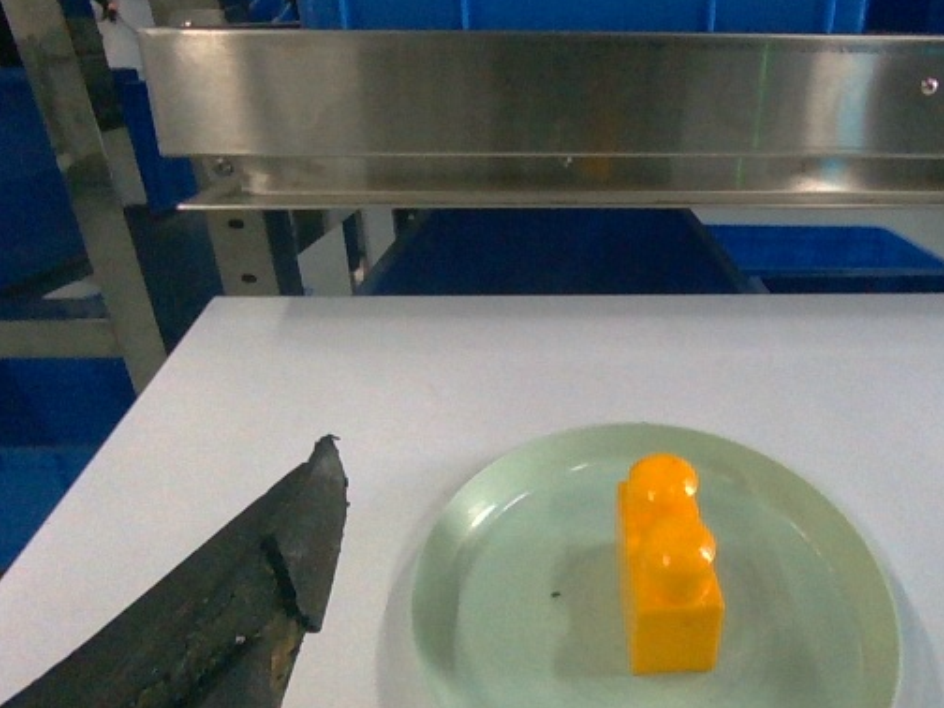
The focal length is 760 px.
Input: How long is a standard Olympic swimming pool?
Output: A standard Olympic swimming pool is 50 metres long.
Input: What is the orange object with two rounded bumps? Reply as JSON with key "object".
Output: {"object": "toy block"}
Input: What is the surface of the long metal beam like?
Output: The metal beam has a smooth, shiny surface.
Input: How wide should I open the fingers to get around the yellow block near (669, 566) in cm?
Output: about 3.4cm
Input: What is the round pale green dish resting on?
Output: The dish is resting on a white tabletop.
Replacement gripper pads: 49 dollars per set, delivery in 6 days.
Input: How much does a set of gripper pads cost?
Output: A set of gripper pads costs 49 dollars.
